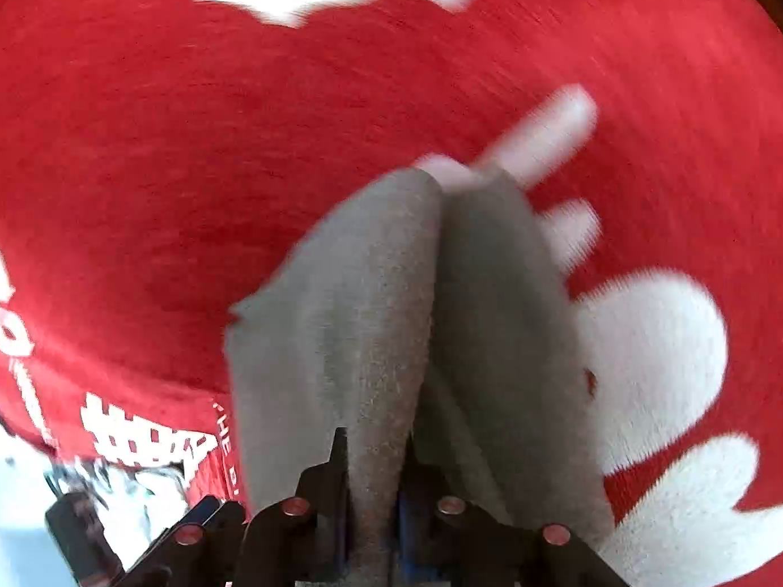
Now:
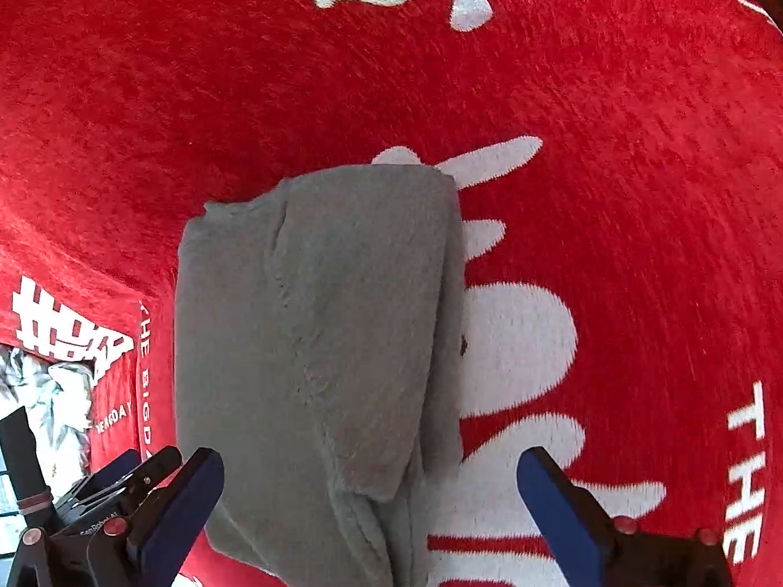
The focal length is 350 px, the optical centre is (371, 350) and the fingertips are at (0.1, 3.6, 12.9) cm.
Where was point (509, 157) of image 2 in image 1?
[565, 127]
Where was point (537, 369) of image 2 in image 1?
[689, 386]
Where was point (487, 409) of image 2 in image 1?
[638, 456]
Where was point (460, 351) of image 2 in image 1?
[585, 388]
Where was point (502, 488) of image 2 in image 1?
[670, 546]
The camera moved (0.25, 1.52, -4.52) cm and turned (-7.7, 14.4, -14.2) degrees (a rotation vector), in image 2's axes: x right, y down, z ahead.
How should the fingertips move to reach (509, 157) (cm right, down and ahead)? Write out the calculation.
In image 1: (565, 127)
Lens distortion: large, but it mostly cancels out here
Corrected for the turn = (565, 127) rotated by (7.7, -14.4, 14.2) degrees = (524, 132)
Shift in y = 132 - 157 = -25 px
Pixels from centre = 132 - 350 = -218 px
Depth = (focal length · move down - pixels from centre · move ahead) / shift = (350 · 1.52 - (-218) · (-4.52)) / (-25) = (532 - 985.36) / (-25) = -453.36 / (-25) = 18.1 cm
Right of the camera ≈ 8.6 cm
Down from the camera ≈ -12.1 cm
From the fingertips = (right, down, depth) - fingertips = (8.6, -12.1, 18.1) - (0.1, 3.6, 12.9) = (8.5, -15.7, 5.2) cm
Between the fingers? no
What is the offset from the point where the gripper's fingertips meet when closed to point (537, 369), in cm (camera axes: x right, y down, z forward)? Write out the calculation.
In image 1: (689, 386)
Lens distortion: too large to triangulate
Depth ≈ 15.8 cm
Right of the camera ≈ 8.2 cm
Down from the camera ≈ 0.9 cm
From the fingertips = (right, down, depth) - fingertips = (8.2, 0.9, 15.8) - (0.1, 3.6, 12.9) = (8.1, -2.7, 2.9) cm
Between the fingers? no
